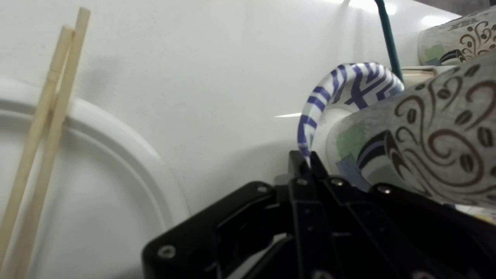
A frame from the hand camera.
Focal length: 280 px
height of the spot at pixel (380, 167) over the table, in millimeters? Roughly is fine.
112
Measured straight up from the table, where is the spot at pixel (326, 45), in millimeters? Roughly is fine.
0
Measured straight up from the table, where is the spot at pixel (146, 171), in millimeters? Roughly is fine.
16
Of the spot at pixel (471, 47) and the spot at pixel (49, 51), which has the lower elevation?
spot at pixel (49, 51)
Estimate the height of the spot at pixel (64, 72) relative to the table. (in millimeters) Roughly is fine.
16
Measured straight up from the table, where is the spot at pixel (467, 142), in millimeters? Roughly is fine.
158
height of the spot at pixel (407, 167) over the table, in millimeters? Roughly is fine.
130
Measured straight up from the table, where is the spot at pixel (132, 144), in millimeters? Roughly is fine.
17
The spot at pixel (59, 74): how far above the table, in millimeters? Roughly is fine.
19
